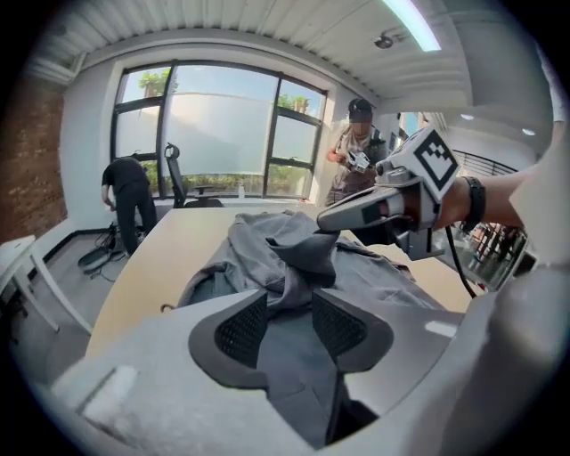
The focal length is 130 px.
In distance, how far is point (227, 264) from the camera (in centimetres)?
25.6

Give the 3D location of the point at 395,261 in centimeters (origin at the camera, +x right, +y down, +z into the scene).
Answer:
(36.9, 12.4, 37.4)

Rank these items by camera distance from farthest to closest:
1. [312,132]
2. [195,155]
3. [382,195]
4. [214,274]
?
[312,132], [195,155], [214,274], [382,195]

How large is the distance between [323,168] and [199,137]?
6.668 ft

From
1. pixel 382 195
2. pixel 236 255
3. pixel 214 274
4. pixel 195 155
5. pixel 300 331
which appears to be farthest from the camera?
pixel 195 155

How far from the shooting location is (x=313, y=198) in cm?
249.5

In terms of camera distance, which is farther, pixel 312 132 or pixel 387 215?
pixel 312 132

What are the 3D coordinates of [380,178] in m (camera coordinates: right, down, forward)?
(0.135, -0.067, 0.165)

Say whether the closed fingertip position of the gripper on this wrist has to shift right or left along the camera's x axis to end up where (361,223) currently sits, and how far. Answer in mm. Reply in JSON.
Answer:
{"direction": "right", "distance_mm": 77}

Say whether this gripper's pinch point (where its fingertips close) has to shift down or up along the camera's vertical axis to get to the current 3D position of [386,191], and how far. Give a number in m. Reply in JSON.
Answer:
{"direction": "up", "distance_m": 0.093}

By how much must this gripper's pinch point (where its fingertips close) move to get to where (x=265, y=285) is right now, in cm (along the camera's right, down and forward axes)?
(-4.5, 5.2, 11.1)

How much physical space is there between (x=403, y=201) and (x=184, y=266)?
39.5 cm

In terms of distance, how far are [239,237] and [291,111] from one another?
241.2cm

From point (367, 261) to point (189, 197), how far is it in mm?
2295

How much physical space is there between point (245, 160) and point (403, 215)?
2.25m

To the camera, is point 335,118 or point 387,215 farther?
point 335,118

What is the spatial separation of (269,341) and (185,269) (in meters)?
0.22

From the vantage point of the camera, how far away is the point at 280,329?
0.532ft

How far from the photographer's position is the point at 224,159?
184.7 cm

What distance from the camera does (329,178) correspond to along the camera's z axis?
2.05 m

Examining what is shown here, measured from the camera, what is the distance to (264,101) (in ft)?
5.38

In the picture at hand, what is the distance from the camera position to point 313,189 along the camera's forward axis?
247.2 centimetres

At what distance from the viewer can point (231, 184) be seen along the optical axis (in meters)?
2.07

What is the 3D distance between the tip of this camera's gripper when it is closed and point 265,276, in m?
0.14

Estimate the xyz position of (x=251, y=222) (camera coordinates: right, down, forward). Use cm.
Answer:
(-12.0, -1.0, 44.6)

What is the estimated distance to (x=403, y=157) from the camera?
11.1 centimetres
